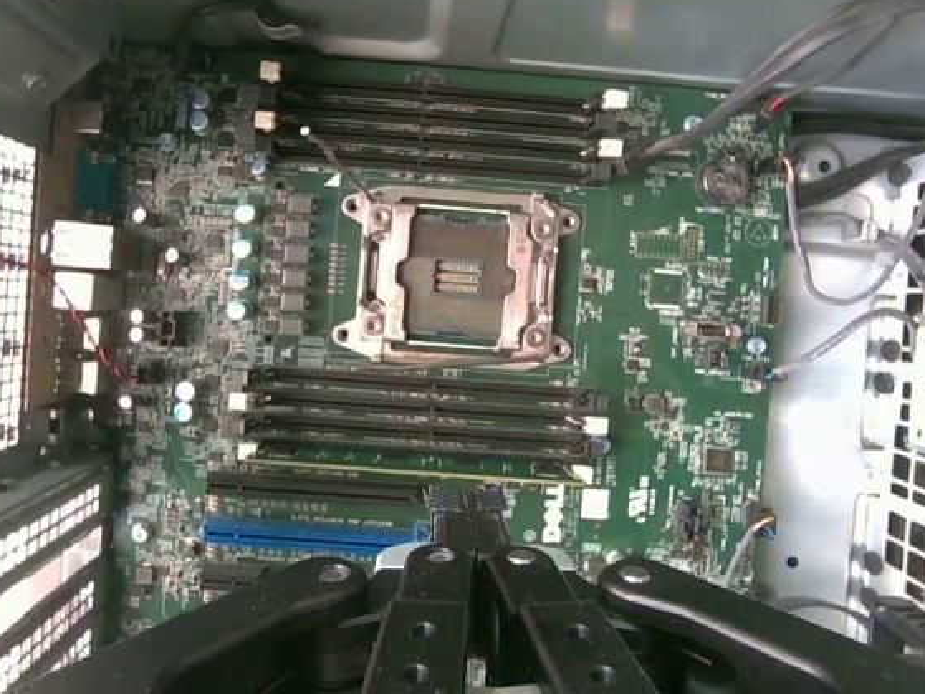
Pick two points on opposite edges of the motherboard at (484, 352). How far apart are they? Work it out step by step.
Physical span ≈ 28.7 cm
Opposite edges: (119, 340), (769, 362)
Span in the image = sqrt((769 - 119)^2 + (362 - 340)^2) = 650 px
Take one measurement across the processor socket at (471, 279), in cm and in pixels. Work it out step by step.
Physical span ≈ 8.4 cm
Opposite edges: (359, 273), (553, 284)
Span in the image = sqrt((553 - 359)^2 + (284 - 273)^2) = 194 px
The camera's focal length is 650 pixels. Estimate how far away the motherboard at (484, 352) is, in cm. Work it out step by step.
Distance from the camera = focal length * physical span / span in the image = 650 * 28.7 / 650 = 28.7 cm
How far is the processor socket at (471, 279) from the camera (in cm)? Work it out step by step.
Distance from the camera = focal length * physical span / span in the image = 650 * 8.4 / 194 = 28.1 cm
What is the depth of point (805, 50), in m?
0.202
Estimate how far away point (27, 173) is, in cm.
24.3
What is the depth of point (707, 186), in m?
0.286
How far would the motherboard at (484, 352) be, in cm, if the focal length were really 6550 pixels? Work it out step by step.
Distance from the camera = focal length * physical span / span in the image = 6550 * 28.7 / 650 = 289.2 cm
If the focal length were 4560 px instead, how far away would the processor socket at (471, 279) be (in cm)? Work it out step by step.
Distance from the camera = focal length * physical span / span in the image = 4560 * 8.4 / 194 = 197.4 cm
